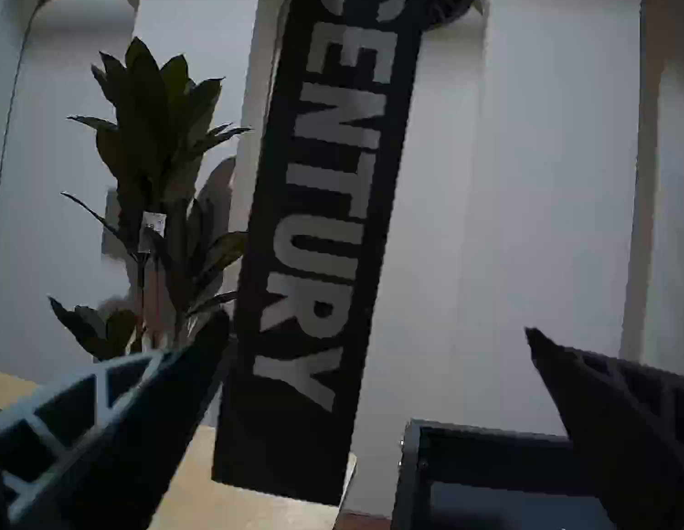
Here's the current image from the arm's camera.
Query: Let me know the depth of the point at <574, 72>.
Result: Maybe 1259mm.
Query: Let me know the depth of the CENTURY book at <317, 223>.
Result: Maybe 146mm.
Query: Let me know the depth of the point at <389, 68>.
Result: Maybe 137mm.
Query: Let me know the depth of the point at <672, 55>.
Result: Maybe 1353mm.
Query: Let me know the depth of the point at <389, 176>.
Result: Maybe 141mm.
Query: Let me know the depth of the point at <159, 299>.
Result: Maybe 1506mm.
